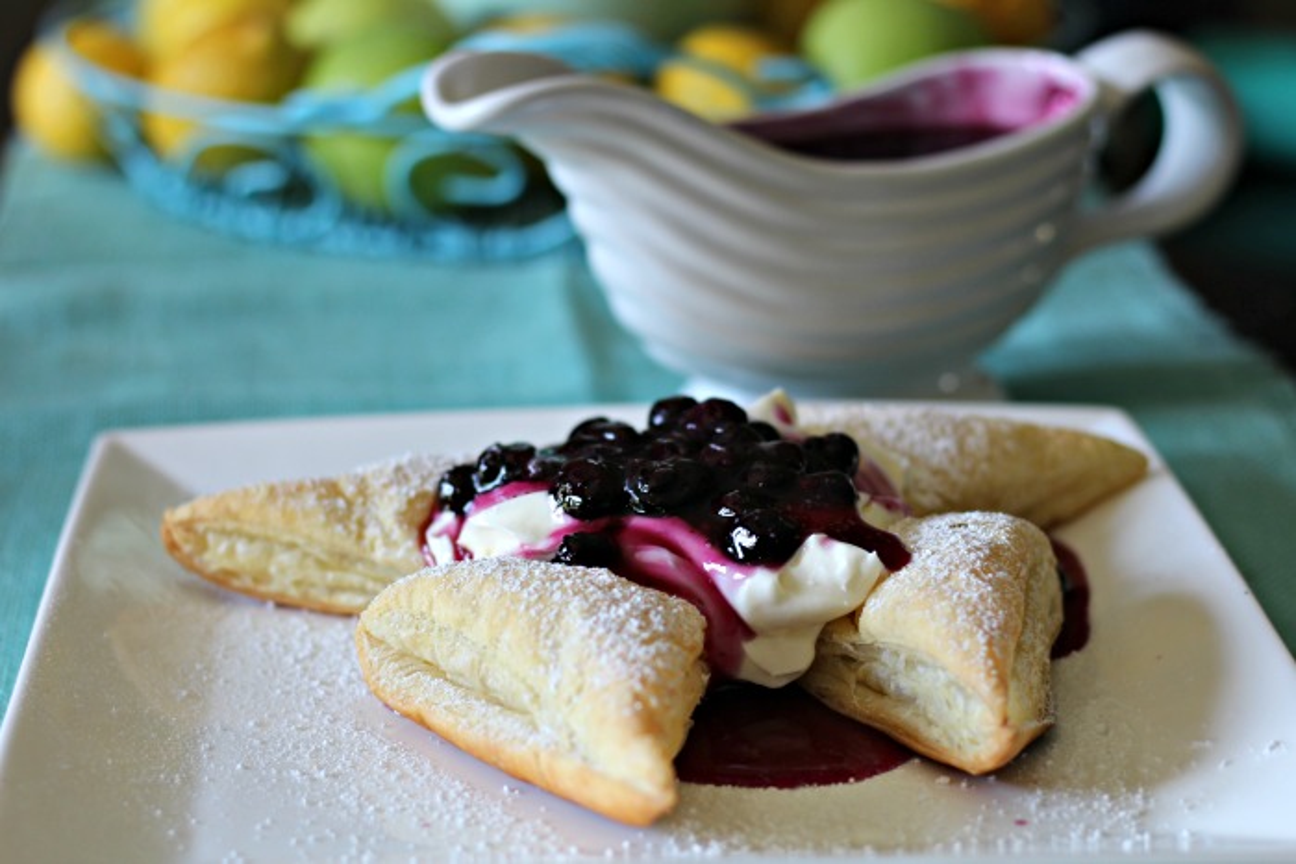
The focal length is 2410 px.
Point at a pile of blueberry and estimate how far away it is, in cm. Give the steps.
Location: (687, 481)
Edges: (450, 470), (902, 548)
Size in pixels = √((902 − 450)² + (548 − 470)²) = 459 px
Actual size ≈ 9.1 cm
Distance = focal length × actual size ÷ size in pixels = 2410 × 9.1 ÷ 459 = 47.8 cm
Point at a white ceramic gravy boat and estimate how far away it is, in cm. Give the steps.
Location: (861, 215)
Edges: (434, 121), (1228, 182)
Size in pixels = √((1228 − 434)² + (182 − 121)²) = 796 px
Actual size ≈ 19.3 cm
Distance = focal length × actual size ÷ size in pixels = 2410 × 19.3 ÷ 796 = 58.4 cm
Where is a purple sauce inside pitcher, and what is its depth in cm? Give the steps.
Location: (926, 113)
Edges: (734, 128), (1085, 87)
Size in pixels = √((1085 − 734)² + (128 − 87)²) = 353 px
Actual size ≈ 9.0 cm
Distance = focal length × actual size ÷ size in pixels = 2410 × 9.0 ÷ 353 = 61.4 cm
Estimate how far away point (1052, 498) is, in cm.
52.9
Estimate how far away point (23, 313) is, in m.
0.70
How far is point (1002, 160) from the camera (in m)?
0.57
